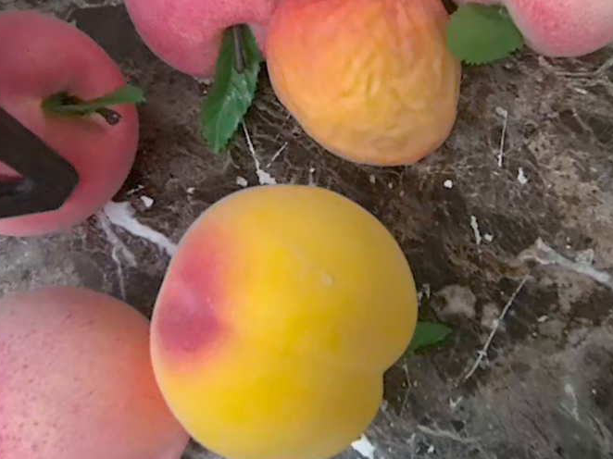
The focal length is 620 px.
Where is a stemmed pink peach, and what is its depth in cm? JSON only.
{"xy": [51, 56], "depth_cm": 21.6}
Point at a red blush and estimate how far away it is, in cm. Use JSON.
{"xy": [194, 319], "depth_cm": 17.5}
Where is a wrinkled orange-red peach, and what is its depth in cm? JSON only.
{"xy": [365, 60], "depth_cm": 20.3}
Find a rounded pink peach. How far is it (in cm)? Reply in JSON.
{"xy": [38, 414], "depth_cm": 17.5}
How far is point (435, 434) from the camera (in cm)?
22.7
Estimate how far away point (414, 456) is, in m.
0.225
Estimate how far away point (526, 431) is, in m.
0.224
